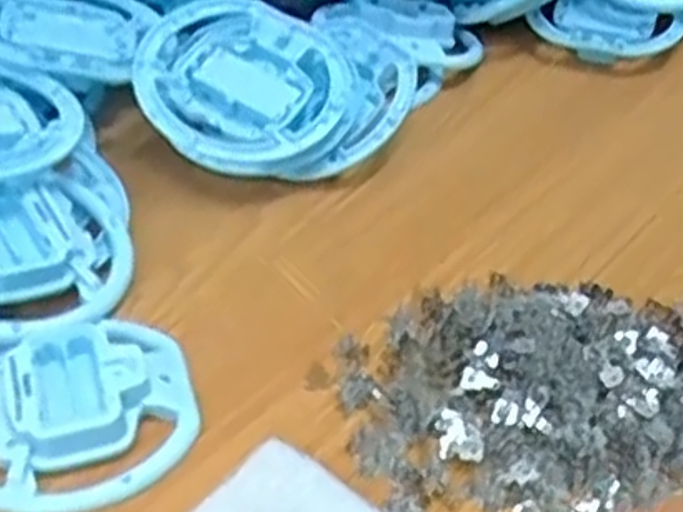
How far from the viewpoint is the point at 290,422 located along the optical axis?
0.433 m

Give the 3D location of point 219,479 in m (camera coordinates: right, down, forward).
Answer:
(-0.046, 0.086, 0.402)

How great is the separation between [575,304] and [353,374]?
0.112m

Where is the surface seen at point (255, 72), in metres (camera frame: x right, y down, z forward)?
(-0.044, -0.097, 0.581)

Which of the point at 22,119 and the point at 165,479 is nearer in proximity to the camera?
the point at 165,479

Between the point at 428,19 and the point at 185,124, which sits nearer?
the point at 185,124

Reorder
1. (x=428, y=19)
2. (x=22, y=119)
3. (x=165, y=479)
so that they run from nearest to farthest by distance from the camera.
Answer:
(x=165, y=479) → (x=22, y=119) → (x=428, y=19)

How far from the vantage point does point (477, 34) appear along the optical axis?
69.3 centimetres

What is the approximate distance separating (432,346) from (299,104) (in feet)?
0.555

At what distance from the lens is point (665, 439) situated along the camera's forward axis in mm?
421

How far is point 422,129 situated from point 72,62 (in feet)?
0.635

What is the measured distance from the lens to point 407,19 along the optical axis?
65.2 centimetres

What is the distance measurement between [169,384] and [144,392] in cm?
1.2

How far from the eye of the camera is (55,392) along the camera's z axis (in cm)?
43.6

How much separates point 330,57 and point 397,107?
0.046 metres

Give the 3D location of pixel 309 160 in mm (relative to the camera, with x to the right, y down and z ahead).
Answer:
(-16, -50, 571)

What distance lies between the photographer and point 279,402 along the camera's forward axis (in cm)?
44.2

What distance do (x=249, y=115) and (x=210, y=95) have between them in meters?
0.023

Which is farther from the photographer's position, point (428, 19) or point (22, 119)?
point (428, 19)

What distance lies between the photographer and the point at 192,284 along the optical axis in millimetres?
511

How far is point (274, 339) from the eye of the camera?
1.564ft

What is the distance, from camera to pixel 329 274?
1.694 ft

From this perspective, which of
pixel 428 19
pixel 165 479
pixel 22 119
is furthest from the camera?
pixel 428 19
